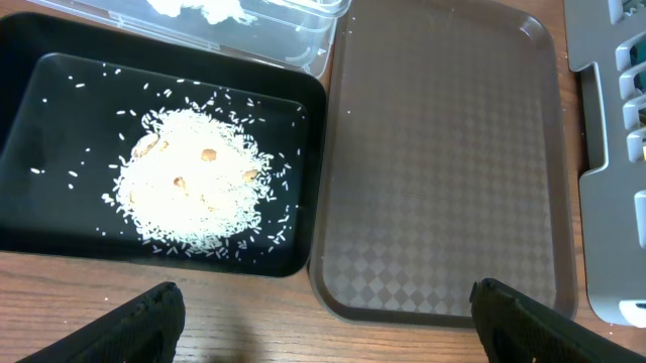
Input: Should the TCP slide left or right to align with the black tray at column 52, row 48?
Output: Confirmed: left.
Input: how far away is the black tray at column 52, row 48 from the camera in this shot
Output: Depth: 29.0 centimetres.
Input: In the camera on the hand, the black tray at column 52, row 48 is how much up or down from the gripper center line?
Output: 5.2 centimetres up in the tool frame.
